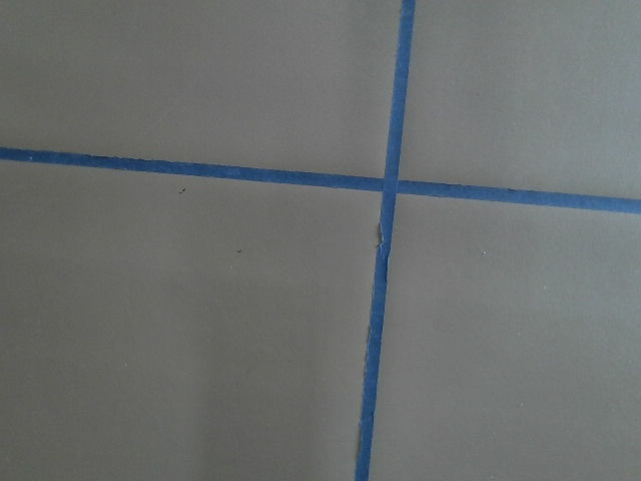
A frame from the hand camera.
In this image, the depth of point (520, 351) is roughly 0.337 meters.
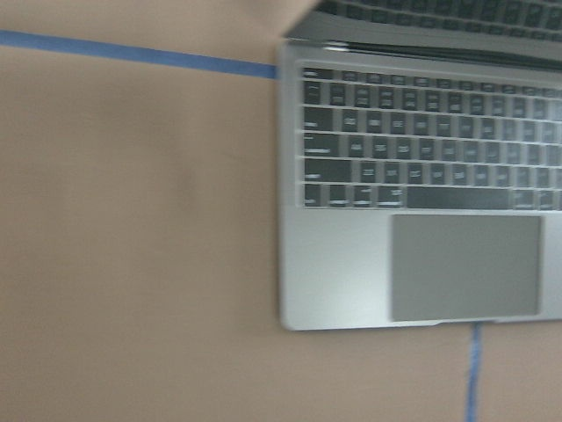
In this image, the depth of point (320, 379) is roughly 0.319 meters.
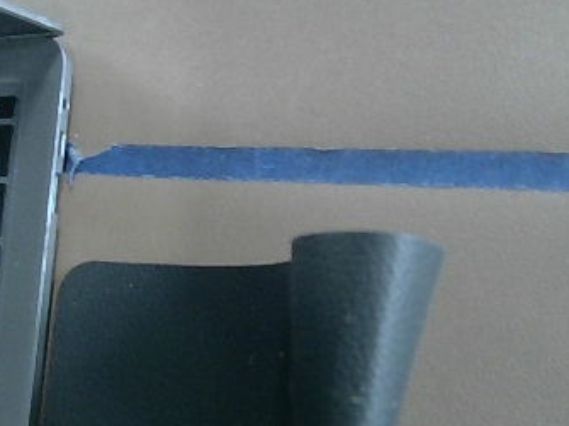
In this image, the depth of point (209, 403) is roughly 0.209 meters.
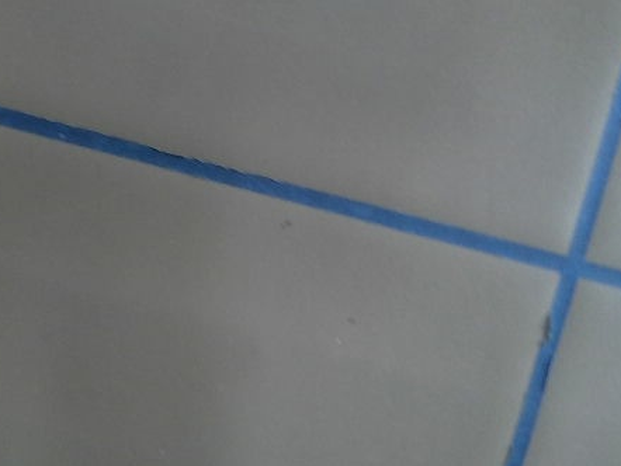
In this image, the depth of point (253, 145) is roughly 0.349 meters.
